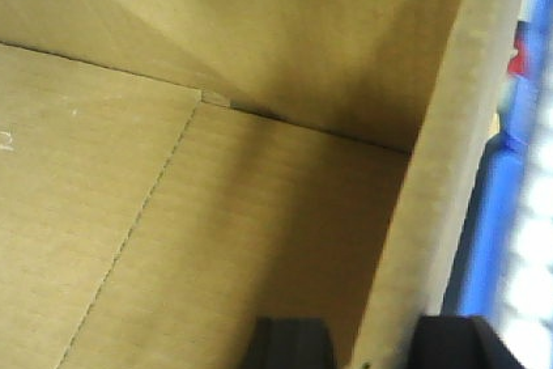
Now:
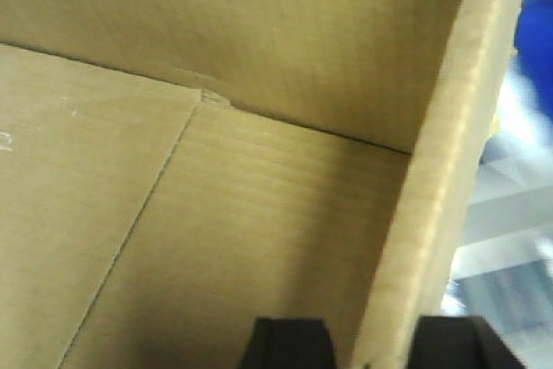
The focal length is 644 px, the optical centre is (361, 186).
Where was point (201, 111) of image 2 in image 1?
[202, 111]
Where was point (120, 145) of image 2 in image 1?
[121, 144]
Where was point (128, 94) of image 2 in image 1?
[129, 93]
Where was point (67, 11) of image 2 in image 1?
[67, 10]
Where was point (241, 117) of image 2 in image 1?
[241, 116]
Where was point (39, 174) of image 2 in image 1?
[40, 173]
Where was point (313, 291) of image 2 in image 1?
[312, 290]
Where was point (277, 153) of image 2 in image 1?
[277, 152]
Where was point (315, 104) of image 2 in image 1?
[315, 103]
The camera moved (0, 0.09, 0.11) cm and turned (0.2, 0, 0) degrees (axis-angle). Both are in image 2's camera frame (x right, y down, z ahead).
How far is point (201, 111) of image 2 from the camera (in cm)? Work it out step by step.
Same point in image 1: (202, 111)
Lens distortion: small
Corrected for the turn = (202, 111) rotated by (-0.2, 0, 0) degrees = (202, 113)
Disparity in y = 113 - 111 = 2 px, too small to triangulate
Depth by eye ≈ 34.1 cm
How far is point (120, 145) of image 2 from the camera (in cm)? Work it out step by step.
Same point in image 1: (121, 144)
Lens distortion: small
Corrected for the turn = (121, 144) rotated by (-0.2, 0, 0) degrees = (121, 146)
Disparity in x = 121 - 120 = 1 px, too small to triangulate
Depth by eye ≈ 33.8 cm
